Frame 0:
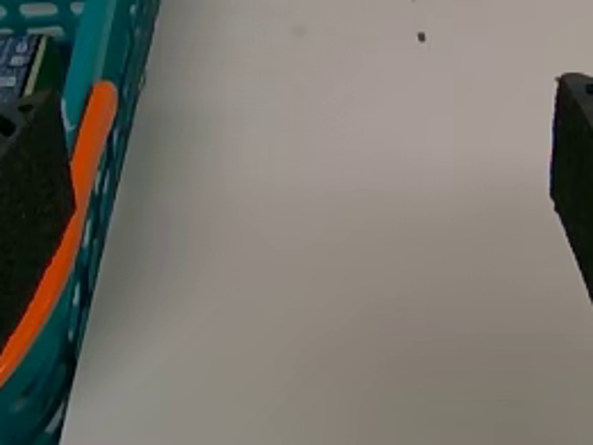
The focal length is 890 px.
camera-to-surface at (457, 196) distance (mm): 366
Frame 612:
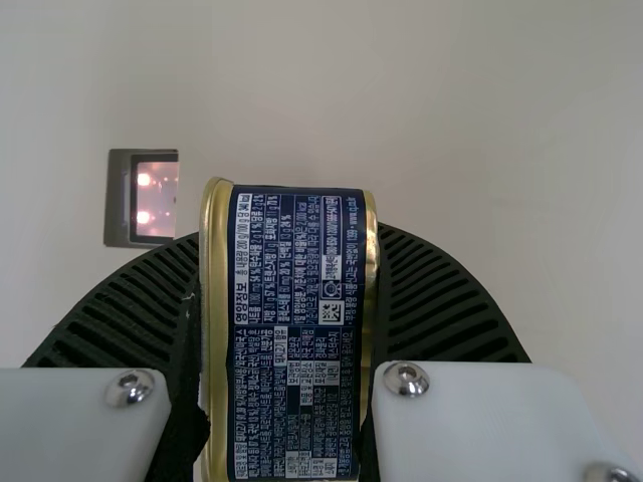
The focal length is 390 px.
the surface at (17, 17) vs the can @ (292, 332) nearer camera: can @ (292, 332)
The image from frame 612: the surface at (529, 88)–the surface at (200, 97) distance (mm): 187
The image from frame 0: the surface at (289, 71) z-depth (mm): 415
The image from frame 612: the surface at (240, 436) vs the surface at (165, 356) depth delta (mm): 27
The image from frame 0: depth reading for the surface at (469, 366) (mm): 323
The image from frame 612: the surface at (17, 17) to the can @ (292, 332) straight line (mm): 330
